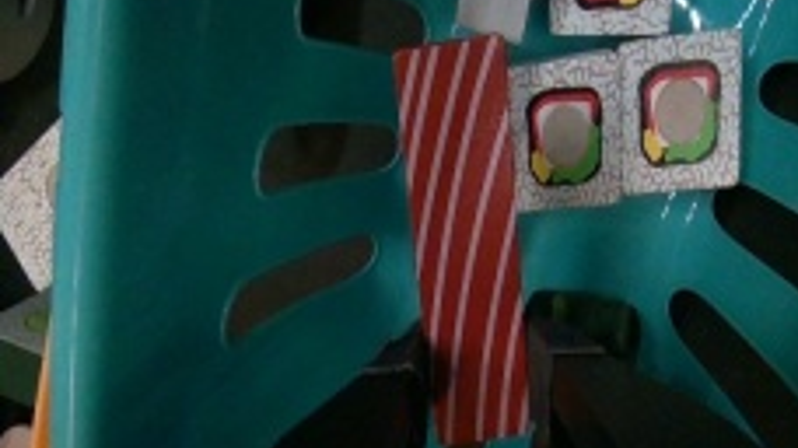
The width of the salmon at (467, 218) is 2.3 centimeters.
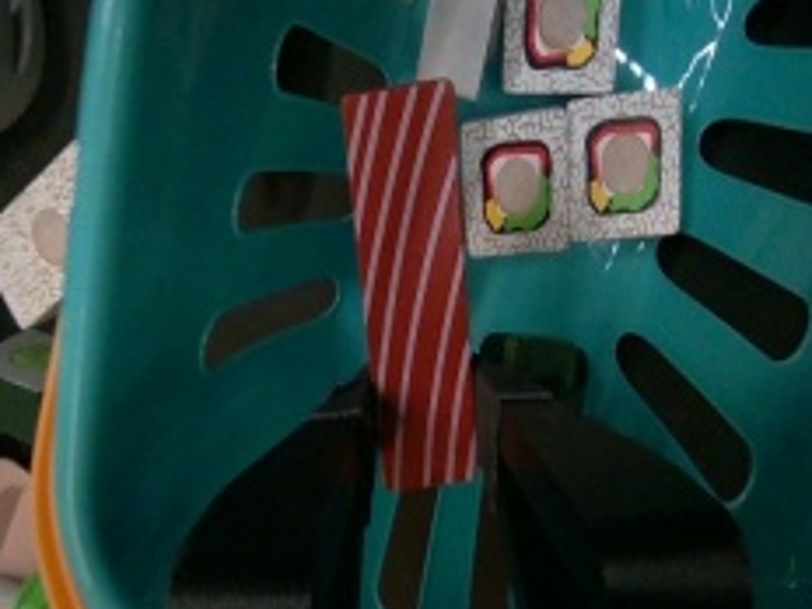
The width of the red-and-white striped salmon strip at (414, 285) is 2.3 centimeters.
